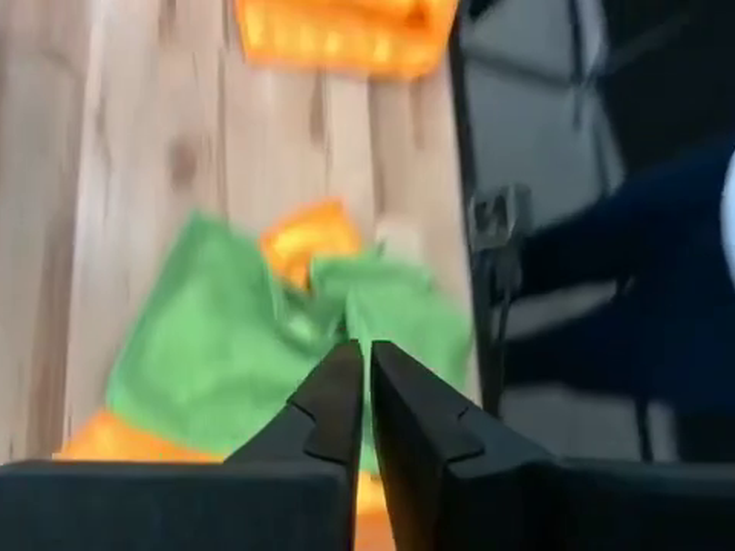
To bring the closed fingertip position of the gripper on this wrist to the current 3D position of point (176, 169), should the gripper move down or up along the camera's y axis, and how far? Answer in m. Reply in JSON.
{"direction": "up", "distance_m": 0.094}

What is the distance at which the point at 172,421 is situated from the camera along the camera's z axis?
284 millimetres

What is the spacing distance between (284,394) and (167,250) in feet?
0.402

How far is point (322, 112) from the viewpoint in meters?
0.407

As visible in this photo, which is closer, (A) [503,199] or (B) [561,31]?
(A) [503,199]

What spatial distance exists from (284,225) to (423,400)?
301 millimetres

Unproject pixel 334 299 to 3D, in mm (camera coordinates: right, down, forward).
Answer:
(-24, 17, 346)

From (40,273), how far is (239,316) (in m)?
0.121

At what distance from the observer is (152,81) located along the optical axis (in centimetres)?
33.7

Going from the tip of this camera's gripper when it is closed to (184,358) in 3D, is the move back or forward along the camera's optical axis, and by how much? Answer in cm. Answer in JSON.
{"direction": "forward", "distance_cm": 18.7}

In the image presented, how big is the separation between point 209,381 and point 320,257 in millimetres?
119

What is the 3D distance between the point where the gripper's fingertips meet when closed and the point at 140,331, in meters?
0.233

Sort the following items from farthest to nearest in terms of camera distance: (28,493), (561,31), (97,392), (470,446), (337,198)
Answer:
1. (561,31)
2. (337,198)
3. (97,392)
4. (470,446)
5. (28,493)

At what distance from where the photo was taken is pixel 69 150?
301 mm

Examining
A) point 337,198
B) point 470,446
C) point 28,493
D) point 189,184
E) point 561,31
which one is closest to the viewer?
point 28,493

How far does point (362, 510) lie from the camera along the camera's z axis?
11.78 inches

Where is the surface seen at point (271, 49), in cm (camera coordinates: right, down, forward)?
(-7.7, -18.0, 39.1)

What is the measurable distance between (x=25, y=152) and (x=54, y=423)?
0.543 feet

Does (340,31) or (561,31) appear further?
(561,31)

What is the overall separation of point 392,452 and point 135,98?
33.2 centimetres

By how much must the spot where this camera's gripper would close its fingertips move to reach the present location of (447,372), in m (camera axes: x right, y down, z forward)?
(0.054, 0.047, 0.239)

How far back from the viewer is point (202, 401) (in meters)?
0.294

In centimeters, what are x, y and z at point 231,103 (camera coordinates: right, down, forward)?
(-10.2, -13.0, 36.6)

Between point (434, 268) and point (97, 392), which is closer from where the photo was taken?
point (97, 392)

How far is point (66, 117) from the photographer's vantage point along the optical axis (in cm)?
30.4

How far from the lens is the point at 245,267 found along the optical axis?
12.88 inches

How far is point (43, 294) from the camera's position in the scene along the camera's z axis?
278mm
